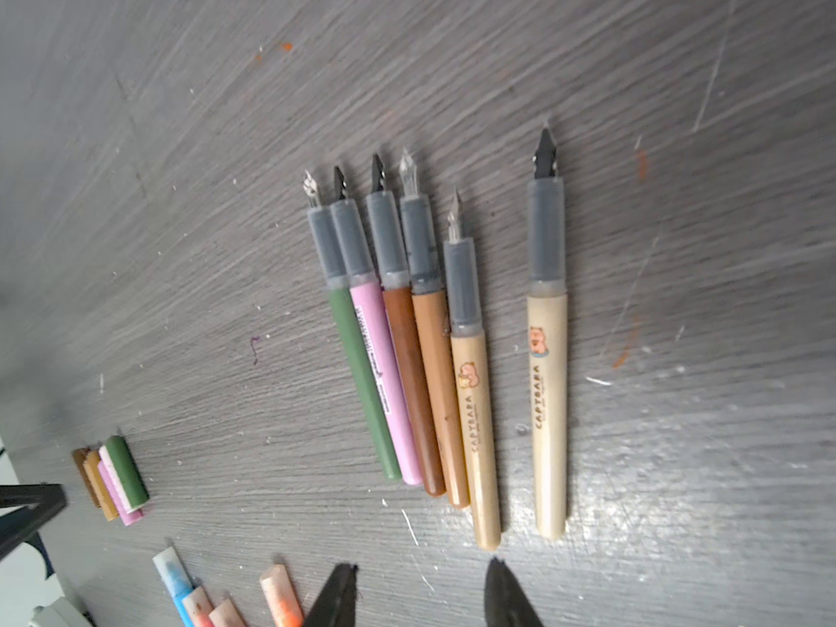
* **fingertips to the beige pen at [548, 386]:** 6.6 cm
